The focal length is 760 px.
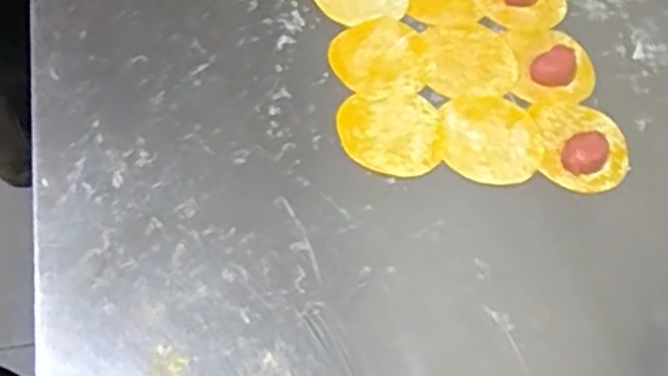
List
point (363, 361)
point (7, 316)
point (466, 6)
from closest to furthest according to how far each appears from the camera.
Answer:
point (363, 361) < point (466, 6) < point (7, 316)

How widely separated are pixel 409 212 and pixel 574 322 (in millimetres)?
148

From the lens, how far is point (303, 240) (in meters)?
0.588

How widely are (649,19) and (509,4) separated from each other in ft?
0.418

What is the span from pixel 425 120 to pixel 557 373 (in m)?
0.223

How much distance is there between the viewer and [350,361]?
554 mm

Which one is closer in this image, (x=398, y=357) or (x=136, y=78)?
(x=398, y=357)

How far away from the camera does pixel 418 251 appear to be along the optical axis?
59.5 cm

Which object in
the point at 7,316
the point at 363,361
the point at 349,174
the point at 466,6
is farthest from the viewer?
the point at 7,316

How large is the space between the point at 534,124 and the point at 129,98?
1.116 feet

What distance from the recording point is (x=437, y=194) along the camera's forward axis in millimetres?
615

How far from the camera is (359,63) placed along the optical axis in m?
0.657

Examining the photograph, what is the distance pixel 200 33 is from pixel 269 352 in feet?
0.936

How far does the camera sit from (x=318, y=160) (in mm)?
618

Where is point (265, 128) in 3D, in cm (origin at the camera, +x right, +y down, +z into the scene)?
(-5.8, -5.0, 62.6)

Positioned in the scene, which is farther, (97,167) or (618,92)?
(618,92)

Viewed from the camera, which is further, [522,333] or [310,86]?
[310,86]

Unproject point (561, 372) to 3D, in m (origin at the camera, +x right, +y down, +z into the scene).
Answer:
(0.164, 0.134, 0.571)

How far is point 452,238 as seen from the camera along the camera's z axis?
59.9cm

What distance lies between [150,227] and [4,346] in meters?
0.845

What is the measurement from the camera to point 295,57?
2.156 ft

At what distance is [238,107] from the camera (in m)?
0.631

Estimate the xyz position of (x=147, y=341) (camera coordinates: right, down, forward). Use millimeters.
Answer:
(-135, 110, 544)
